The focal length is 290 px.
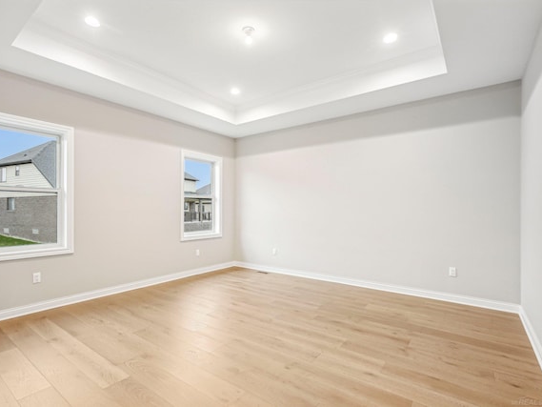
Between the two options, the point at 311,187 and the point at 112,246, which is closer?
the point at 112,246

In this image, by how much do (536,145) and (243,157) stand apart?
14.4 feet

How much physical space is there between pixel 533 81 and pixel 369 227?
2426mm

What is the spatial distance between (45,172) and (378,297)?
4.54m

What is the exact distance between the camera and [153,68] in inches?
142

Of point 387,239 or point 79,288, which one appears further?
point 387,239

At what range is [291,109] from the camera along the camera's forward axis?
4.40m

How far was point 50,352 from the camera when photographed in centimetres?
229

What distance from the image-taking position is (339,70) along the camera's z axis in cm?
373

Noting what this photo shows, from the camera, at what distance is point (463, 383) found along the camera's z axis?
79.1 inches

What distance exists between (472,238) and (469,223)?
19 cm

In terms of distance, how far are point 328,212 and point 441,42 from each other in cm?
274

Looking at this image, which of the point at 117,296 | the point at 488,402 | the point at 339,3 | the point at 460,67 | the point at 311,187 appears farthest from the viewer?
the point at 311,187

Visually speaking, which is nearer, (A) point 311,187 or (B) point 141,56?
(B) point 141,56

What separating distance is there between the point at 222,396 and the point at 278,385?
15.0 inches

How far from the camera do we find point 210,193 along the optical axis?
572 cm

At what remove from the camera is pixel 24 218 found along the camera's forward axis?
328 centimetres

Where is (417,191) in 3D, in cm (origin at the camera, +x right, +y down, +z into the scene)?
(200, -17, 404)

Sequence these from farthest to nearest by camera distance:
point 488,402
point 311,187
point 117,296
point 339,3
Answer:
point 311,187 > point 117,296 > point 339,3 > point 488,402

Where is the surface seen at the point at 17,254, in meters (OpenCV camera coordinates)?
(-2.80, 0.56, 3.08)

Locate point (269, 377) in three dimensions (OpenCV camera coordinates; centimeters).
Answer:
(-2, 122, 203)

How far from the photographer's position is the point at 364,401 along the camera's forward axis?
5.90 ft

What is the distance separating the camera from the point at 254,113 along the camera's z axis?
485 centimetres
